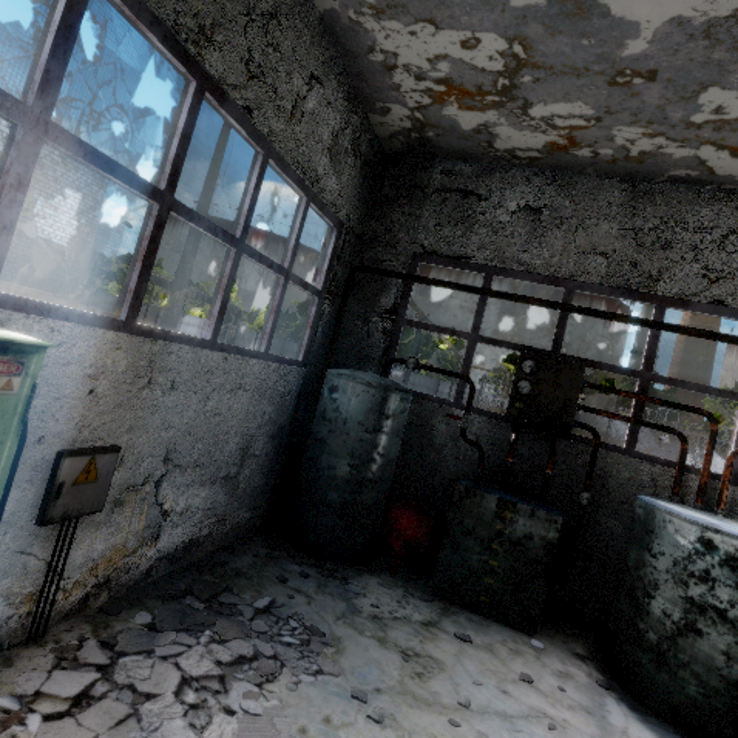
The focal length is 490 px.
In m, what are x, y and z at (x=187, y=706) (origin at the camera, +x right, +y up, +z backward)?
(-1.38, -2.52, -3.91)

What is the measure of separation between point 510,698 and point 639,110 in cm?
696

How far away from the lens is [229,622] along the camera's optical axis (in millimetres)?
5098

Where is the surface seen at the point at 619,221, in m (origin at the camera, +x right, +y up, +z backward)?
(3.99, 2.39, -7.95)

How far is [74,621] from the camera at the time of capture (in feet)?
14.8

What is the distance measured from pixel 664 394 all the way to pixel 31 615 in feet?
151

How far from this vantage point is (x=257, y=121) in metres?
5.08

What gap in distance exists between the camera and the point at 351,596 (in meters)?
6.60

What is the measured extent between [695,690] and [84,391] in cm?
680

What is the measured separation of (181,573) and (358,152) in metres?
6.61

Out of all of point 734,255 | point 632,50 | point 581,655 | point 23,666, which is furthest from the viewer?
point 734,255

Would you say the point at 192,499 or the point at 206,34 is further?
the point at 192,499

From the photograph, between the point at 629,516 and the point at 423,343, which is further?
the point at 423,343

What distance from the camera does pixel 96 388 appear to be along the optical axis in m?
4.02

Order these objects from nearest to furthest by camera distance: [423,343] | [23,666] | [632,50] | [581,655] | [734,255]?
[23,666] → [632,50] → [581,655] → [734,255] → [423,343]

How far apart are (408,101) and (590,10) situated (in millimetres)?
2905

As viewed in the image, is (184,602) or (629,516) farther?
(629,516)

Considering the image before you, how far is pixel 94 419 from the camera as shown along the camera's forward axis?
410 centimetres

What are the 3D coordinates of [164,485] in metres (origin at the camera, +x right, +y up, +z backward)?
(-2.20, -1.22, -5.29)

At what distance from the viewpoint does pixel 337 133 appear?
22.9 feet

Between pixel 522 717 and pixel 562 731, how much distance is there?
0.38m

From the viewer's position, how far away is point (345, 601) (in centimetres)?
642

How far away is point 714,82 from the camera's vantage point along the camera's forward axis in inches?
214
